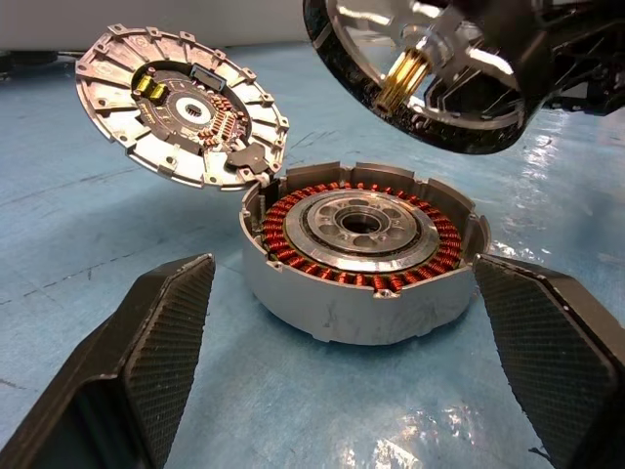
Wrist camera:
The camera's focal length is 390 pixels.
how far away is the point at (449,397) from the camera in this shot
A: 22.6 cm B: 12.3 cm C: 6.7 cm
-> B
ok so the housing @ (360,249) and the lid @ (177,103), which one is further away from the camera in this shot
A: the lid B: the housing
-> A
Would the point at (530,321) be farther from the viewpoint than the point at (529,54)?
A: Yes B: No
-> B
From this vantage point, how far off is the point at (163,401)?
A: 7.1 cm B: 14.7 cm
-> A
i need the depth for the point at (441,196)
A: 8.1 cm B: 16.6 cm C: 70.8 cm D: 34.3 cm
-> B
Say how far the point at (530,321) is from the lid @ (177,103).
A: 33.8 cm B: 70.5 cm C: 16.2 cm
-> C
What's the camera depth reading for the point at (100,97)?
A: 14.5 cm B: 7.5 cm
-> A
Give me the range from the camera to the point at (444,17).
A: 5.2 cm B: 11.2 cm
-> B
